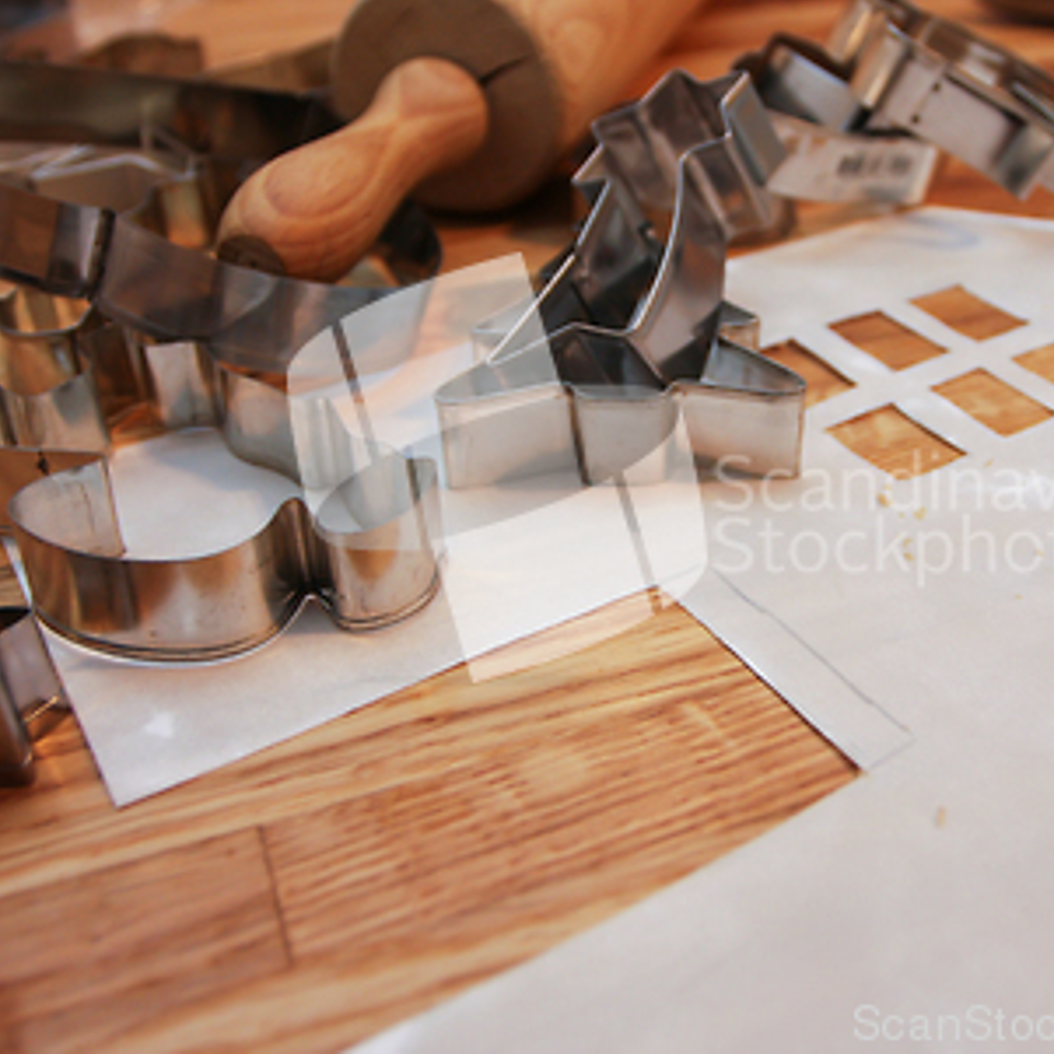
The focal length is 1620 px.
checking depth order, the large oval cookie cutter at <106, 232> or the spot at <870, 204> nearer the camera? large oval cookie cutter at <106, 232>
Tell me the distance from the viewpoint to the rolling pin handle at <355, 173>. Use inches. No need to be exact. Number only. 13
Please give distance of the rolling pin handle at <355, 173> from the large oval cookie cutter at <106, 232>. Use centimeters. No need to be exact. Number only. 5
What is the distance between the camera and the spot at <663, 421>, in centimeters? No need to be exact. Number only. 28
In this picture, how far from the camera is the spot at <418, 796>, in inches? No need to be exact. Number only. 9
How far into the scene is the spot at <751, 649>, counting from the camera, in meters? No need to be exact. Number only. 0.25
